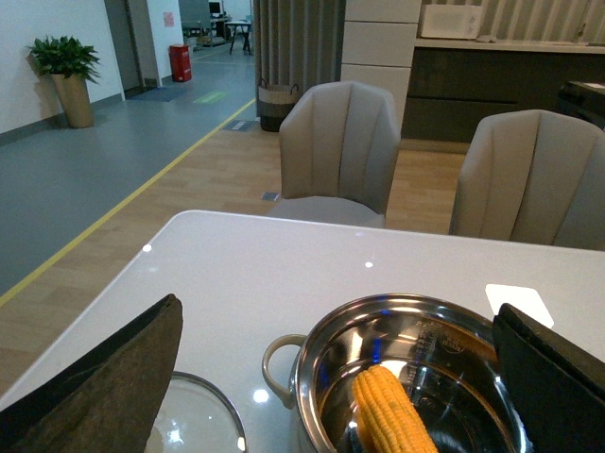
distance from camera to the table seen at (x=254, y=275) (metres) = 0.699
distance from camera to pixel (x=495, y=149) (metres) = 1.047
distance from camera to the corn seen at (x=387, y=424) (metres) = 0.325
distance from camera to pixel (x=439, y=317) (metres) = 0.398
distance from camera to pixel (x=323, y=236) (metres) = 0.827
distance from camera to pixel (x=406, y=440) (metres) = 0.307
